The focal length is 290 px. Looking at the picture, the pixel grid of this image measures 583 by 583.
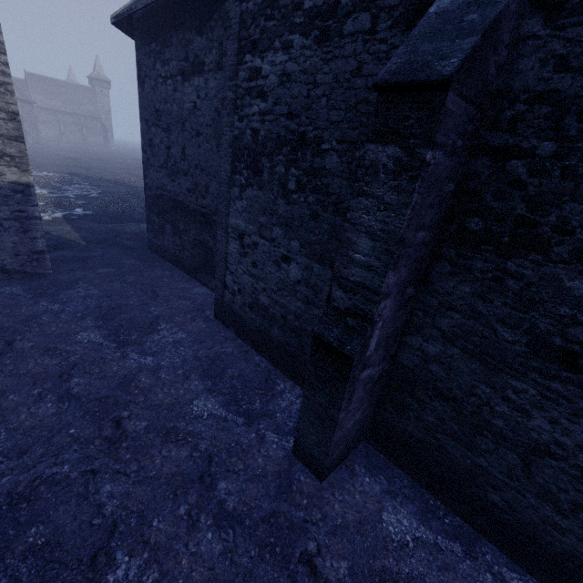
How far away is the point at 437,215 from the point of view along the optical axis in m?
3.19

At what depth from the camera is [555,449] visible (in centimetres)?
304

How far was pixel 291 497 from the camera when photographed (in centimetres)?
388

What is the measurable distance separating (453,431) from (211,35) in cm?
890

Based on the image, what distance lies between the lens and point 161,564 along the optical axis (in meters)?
3.09

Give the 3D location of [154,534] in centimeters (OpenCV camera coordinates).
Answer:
(-156, 276, 332)

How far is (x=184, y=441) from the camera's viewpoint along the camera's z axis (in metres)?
4.40

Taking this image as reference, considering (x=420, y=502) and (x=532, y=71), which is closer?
(x=532, y=71)

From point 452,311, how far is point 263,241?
351 cm

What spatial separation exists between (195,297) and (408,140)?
24.1 ft

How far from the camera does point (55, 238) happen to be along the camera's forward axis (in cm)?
1143

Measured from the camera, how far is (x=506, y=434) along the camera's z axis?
131 inches

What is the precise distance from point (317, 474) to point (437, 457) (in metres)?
1.67

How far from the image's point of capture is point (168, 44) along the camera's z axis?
7770 millimetres

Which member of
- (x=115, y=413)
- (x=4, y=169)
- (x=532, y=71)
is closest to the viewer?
(x=532, y=71)

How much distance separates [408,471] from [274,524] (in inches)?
83.6

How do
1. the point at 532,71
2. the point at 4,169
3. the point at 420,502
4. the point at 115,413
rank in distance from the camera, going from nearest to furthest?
the point at 532,71
the point at 420,502
the point at 115,413
the point at 4,169

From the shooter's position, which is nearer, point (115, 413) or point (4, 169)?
point (115, 413)

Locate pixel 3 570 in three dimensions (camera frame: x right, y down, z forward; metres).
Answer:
(-2.85, 2.76, 2.88)

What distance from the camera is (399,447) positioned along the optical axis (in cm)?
440

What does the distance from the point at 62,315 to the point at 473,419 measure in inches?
329

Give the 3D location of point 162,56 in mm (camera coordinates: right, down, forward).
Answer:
(-3586, -6551, 8109)

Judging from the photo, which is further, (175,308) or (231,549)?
(175,308)
